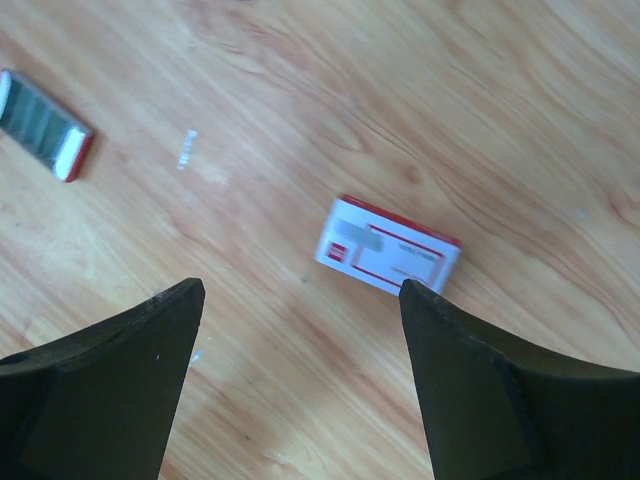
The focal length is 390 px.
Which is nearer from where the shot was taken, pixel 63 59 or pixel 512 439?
pixel 512 439

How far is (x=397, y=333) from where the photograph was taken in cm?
23.1

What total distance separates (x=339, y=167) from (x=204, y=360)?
16.8 cm

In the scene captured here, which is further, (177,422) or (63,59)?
(177,422)

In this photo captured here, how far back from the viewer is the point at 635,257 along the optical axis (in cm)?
18.8

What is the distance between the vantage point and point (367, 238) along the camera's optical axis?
0.690 feet

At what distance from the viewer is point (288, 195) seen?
0.228 metres

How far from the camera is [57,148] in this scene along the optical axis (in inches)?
9.96

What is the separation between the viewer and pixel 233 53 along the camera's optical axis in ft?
0.707

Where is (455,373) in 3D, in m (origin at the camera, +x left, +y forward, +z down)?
(-0.033, 0.093, 0.033)

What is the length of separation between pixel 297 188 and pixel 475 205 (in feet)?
0.319

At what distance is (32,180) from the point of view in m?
0.277

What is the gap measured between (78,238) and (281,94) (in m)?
0.184

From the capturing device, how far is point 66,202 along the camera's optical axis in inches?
10.77

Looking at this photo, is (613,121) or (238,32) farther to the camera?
(238,32)

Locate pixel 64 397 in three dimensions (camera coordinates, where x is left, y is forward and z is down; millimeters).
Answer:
(45, 69, 29)

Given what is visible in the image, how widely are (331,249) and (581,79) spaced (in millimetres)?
144

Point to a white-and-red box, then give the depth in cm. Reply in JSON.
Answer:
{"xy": [389, 256], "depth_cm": 20.9}
